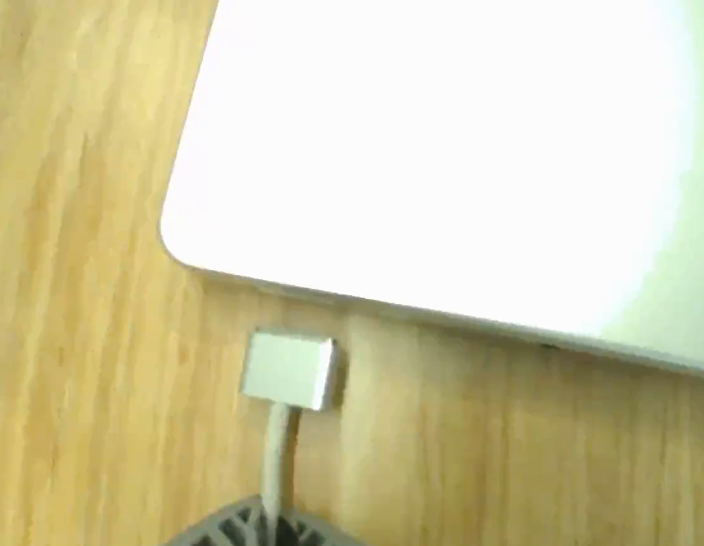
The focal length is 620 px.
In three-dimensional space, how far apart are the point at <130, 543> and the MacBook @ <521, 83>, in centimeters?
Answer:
Best guess: 11.6 centimeters.
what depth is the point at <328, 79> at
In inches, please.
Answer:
Depth: 4.6 inches.
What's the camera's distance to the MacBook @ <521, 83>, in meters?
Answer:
Estimated at 0.113 meters.
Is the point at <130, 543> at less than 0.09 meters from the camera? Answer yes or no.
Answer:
no
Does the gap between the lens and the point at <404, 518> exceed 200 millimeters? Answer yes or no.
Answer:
no
